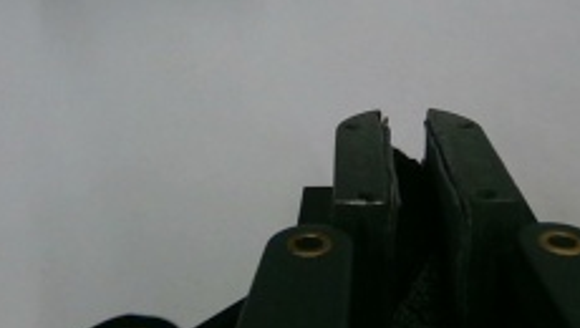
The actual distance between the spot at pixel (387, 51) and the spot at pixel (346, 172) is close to 92 mm.
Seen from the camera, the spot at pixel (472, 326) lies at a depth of 82 mm.
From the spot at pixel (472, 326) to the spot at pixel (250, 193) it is 83 mm.
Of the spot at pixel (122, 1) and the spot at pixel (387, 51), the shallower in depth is the spot at pixel (387, 51).
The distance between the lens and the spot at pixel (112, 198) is 160 mm.
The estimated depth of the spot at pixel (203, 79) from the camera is 175 mm.
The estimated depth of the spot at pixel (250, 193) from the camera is 154 mm.
